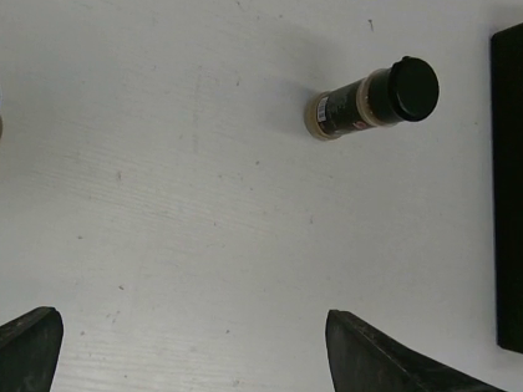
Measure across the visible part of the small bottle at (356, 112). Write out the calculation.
Actual size ≈ 10.4 cm
Edges: (311, 132), (436, 79)
Apparent size = √((436 − 311)² + (132 − 79)²) = 136 px
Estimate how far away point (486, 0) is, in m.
0.47
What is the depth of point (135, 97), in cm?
35.2
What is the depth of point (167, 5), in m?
0.35
